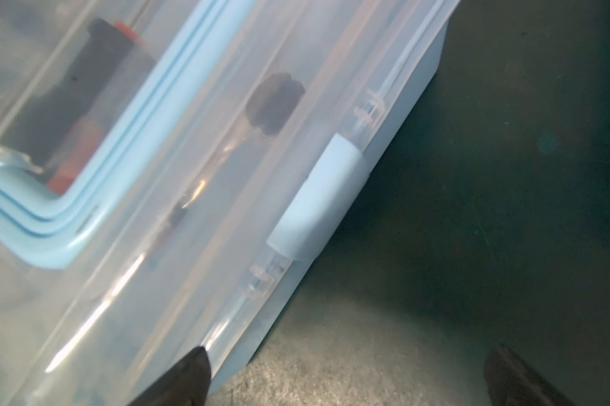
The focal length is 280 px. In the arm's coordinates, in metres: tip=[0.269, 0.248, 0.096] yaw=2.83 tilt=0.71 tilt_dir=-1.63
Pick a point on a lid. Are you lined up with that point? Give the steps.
Lid: pixel (148, 92)
Going straight down, the gripper lands at: (367, 325)
Gap right in the image ~ -0.055 m
Gap up in the image ~ 0.081 m
Image right, in the arm's axes = (cos(yaw), sin(yaw)) = (cos(2.83), sin(2.83)) = (-0.952, 0.307)
Image up, in the arm's axes = (-sin(yaw), cos(yaw)) = (-0.307, -0.952)
Move = gap right * image right + gap up * image up = -0.055 * (-0.952, 0.307) + 0.081 * (-0.307, -0.952) = (0.027, -0.094) m
New position = tip + move = (0.269, 0.248) + (0.027, -0.094) = (0.296, 0.154) m
Distance to move = sqrt(0.027**2 + (-0.094)**2) = 0.098 m
Lined up (within 0.02 m)? 0.098 >= 0.02, so no
